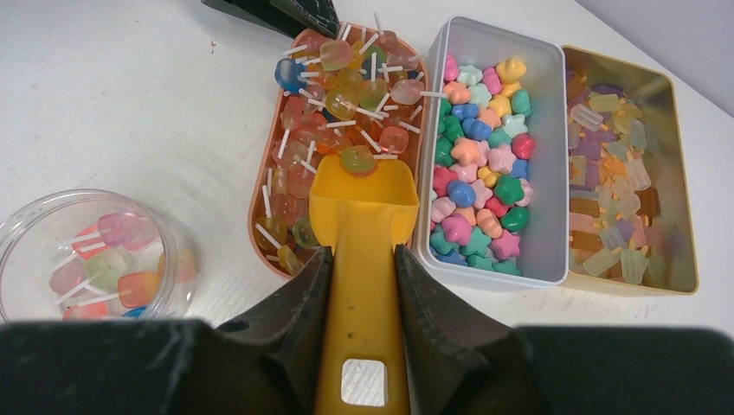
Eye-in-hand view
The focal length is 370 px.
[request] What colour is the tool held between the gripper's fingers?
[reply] The tool held by the gripper is yellow.
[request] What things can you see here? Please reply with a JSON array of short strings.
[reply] ["yellow scoop", "oval container of small lollipop-shaped pieces", "rectangular bin of star and rounded pieces", "rectangular bin of popsicle-shaped pieces", "round clear container with lollipop-shaped pieces", "black gripper fingers", "white table"]
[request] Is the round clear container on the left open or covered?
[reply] The round clear container is open at the top.
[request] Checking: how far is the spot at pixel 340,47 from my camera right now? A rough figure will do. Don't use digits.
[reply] two hundred forty-nine millimetres
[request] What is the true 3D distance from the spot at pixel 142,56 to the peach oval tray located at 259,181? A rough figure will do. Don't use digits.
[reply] one hundred fifty-one millimetres
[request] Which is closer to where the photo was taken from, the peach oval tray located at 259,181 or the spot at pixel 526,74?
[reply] the peach oval tray located at 259,181
